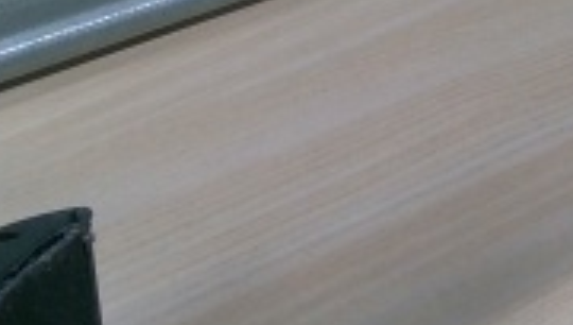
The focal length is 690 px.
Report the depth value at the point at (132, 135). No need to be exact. about 17 cm
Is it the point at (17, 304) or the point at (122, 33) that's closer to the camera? the point at (17, 304)
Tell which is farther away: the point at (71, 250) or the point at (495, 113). the point at (495, 113)
